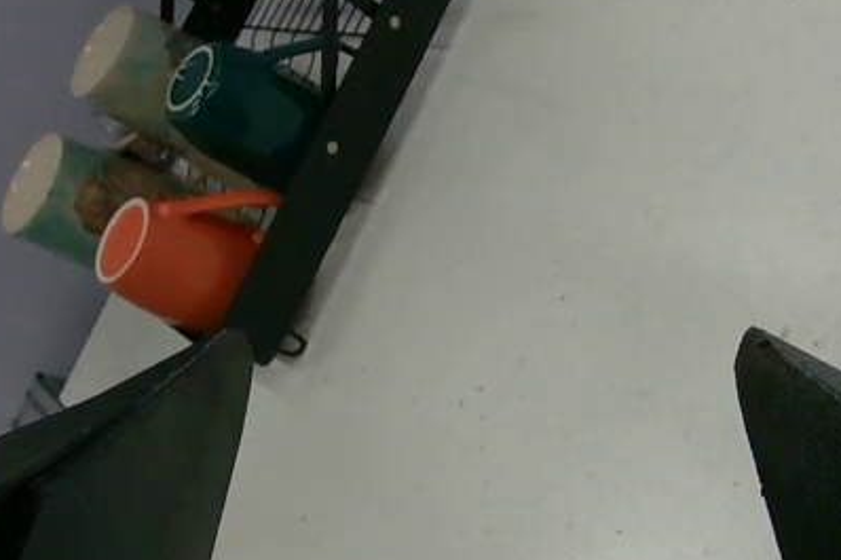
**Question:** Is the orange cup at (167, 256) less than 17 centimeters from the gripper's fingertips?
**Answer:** No.

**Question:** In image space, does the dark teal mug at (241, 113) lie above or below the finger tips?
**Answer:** The dark teal mug at (241, 113) appears above the finger tips in the camera image.

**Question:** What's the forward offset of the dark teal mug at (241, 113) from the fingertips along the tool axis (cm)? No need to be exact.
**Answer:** The axial distance from the jaws to the dark teal mug at (241, 113) is 30 centimeters.

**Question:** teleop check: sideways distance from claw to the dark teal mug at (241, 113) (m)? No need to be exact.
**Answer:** The lateral shift required before the jaws line up with the dark teal mug at (241, 113) is 0.16 meters to the left.

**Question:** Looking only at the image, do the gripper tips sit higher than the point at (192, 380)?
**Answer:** Yes.

